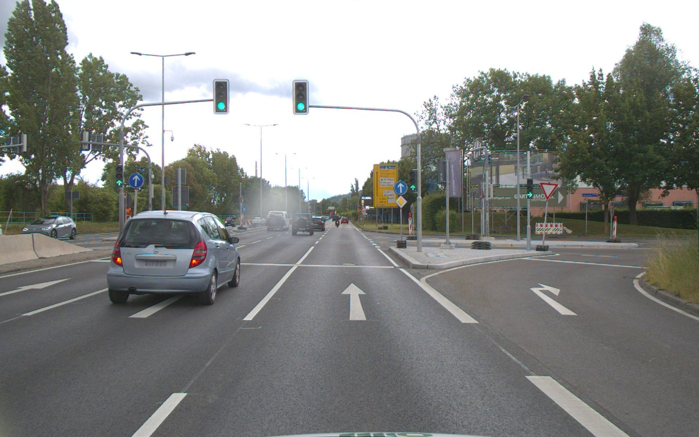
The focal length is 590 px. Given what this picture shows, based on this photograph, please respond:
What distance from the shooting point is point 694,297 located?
10732 millimetres

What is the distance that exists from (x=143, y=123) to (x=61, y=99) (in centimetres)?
1934

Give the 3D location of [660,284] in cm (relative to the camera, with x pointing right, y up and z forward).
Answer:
(691, -150, 1330)

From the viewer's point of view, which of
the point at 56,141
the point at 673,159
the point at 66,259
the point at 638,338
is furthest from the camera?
the point at 56,141

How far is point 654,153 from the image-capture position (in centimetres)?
4543

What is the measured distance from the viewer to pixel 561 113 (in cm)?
5100

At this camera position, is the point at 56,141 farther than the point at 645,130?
Yes

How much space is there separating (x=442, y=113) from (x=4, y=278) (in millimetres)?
57570

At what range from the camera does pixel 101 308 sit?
956cm

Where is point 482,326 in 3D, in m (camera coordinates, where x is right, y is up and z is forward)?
(1.85, -1.54, 8.48)

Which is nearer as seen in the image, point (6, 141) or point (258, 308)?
point (258, 308)

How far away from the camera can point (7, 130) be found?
147 ft

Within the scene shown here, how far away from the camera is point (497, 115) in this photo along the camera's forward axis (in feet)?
188

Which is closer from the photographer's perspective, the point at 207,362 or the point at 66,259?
the point at 207,362

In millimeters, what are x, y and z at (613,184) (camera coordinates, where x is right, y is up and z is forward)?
(20657, 2321, 46993)

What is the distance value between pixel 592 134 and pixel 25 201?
6001cm

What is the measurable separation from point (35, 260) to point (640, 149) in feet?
141

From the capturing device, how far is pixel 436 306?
10348 mm

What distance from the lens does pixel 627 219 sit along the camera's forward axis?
58433 mm

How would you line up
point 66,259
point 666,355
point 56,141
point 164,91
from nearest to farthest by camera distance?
point 666,355 < point 66,259 < point 164,91 < point 56,141

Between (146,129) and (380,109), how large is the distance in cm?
5697

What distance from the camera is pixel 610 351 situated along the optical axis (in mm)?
6972

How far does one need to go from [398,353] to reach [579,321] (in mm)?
3727
